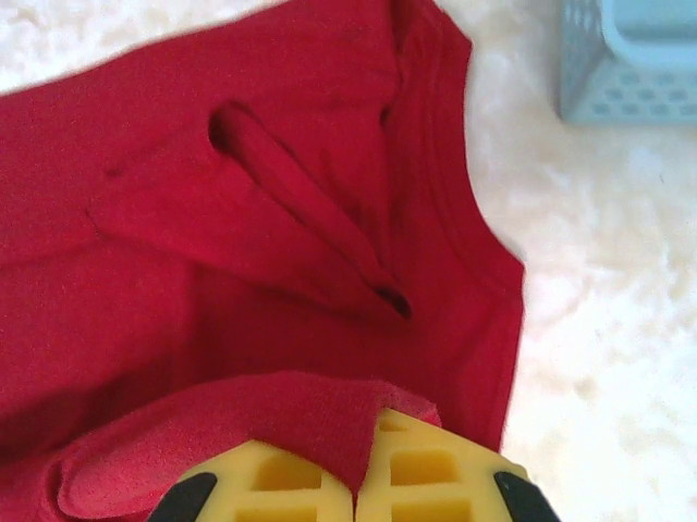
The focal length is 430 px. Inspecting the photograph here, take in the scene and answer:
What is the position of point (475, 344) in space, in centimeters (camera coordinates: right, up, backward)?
(7.2, -4.5, -24.4)

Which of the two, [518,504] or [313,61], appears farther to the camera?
[313,61]

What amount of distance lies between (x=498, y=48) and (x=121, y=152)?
10.13 inches

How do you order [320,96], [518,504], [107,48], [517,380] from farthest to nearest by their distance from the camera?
[107,48] → [320,96] → [517,380] → [518,504]

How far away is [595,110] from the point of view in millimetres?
237

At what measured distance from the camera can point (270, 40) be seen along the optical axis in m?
0.277

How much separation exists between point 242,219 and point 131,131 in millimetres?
102

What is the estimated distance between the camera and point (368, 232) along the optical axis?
26.1 centimetres

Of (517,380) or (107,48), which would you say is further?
(107,48)

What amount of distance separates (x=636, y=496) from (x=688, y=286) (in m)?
0.118

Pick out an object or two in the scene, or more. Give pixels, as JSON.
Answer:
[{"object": "shirt", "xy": [328, 420]}]

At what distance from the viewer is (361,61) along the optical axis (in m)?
0.266

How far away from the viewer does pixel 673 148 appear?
0.248m

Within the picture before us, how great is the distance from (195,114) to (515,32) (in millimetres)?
215

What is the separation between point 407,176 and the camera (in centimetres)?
26.5

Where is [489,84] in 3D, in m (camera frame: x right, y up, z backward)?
(0.089, 0.115, -0.270)

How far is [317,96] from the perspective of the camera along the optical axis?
0.887ft

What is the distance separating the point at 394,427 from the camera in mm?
78
